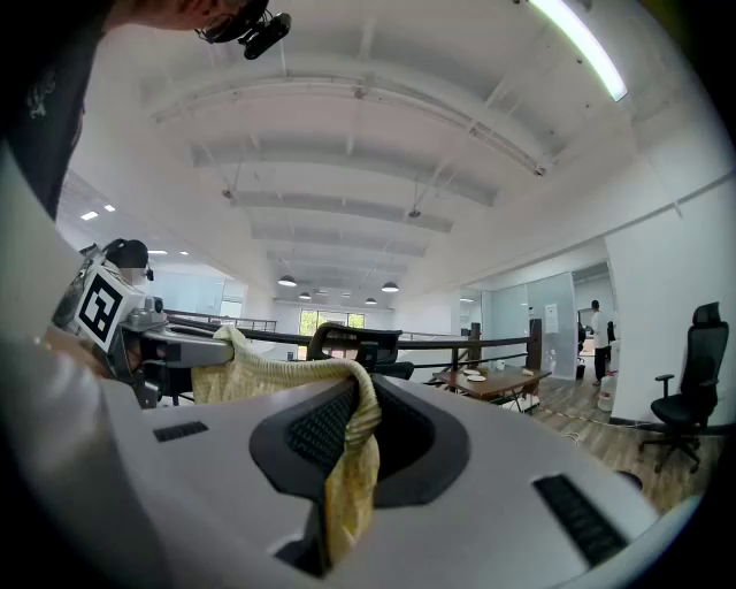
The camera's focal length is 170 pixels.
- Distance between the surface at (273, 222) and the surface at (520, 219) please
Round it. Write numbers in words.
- five hundred eighty-eight centimetres
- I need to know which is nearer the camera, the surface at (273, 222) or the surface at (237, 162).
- the surface at (237, 162)
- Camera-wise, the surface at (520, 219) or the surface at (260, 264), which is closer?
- the surface at (520, 219)
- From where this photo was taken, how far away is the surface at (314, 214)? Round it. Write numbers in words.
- four hundred eighteen centimetres
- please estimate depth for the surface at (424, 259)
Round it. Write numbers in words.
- five hundred seventy-four centimetres
